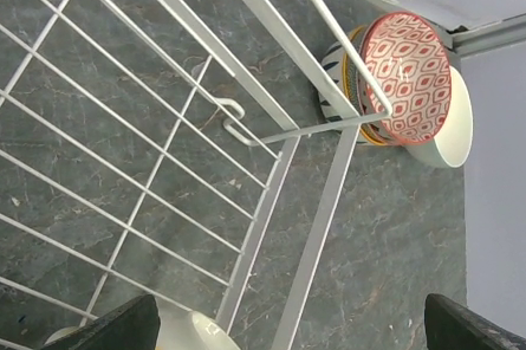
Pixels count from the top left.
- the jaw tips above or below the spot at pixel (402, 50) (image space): Below.
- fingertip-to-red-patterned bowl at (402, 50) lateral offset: Right 0.110 meters.
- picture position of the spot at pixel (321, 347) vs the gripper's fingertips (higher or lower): Lower.
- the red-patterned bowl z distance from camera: 0.451 meters.
